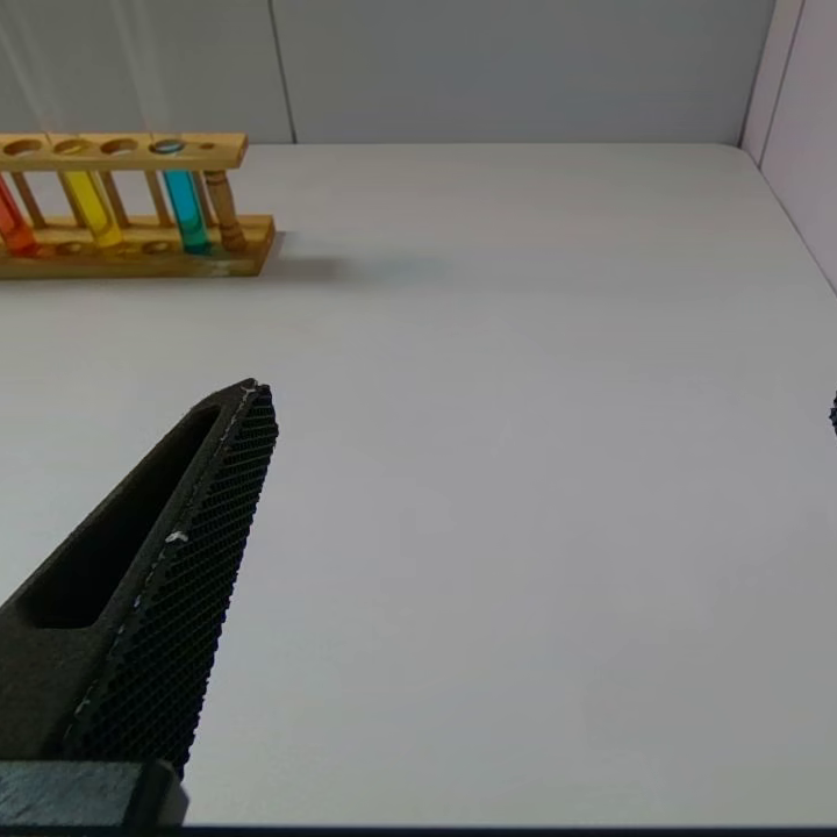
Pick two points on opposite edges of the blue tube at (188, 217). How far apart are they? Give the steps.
Physical size ≈ 5.6 cm
Edges: (176, 170), (198, 253)
Size in pixels = √((198 − 176)² + (253 − 170)²) = 86 px
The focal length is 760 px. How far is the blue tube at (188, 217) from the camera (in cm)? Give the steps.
Distance = focal length × physical size ÷ size in pixels = 760 × 5.6 ÷ 86 = 49.5 cm
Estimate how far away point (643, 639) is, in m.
0.304
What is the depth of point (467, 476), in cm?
37.6
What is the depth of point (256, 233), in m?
0.543
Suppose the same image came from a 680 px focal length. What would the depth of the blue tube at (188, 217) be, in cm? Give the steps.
Distance = focal length × physical size ÷ size in pixels = 680 × 5.6 ÷ 86 = 44.3 cm
